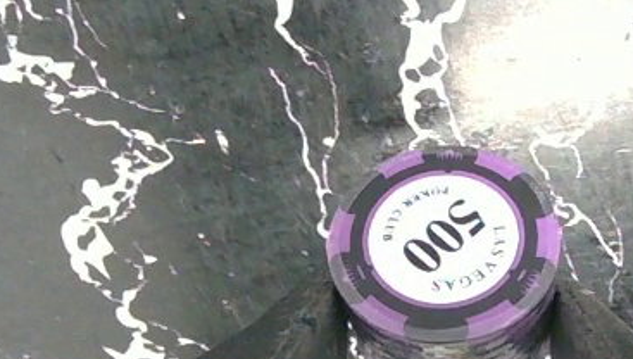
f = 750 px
The photo places the spot at (19, 7) at a depth of 261 millimeters.
Of the spot at (273, 275) and the spot at (570, 59), the more distant from the viewpoint is the spot at (273, 275).
Between the spot at (395, 173) and the spot at (106, 49), the lens is nearest to the spot at (395, 173).
From the lens, the spot at (200, 92) is about 267 millimeters away.
The depth of the spot at (288, 192) is 279 millimeters.
distance from the spot at (200, 92) to the spot at (395, 173) is roughly 145 millimeters
